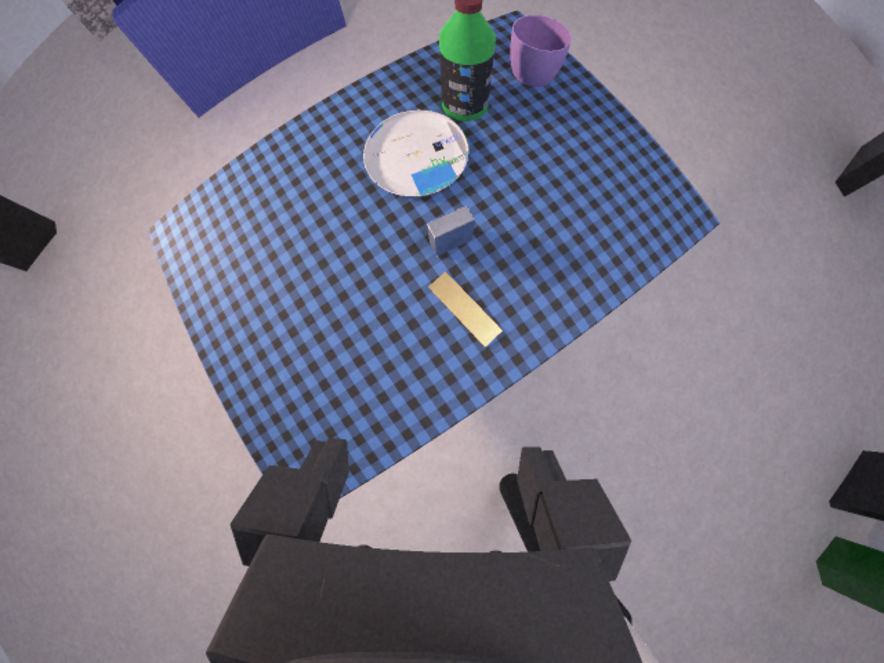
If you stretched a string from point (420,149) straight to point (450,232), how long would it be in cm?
16.3 cm
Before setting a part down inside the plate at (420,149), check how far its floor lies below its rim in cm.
1.2 cm
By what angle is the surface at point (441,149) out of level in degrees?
0°
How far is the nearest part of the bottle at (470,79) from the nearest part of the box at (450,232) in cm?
16.8 cm
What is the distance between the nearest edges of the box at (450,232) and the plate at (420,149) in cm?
5.5 cm
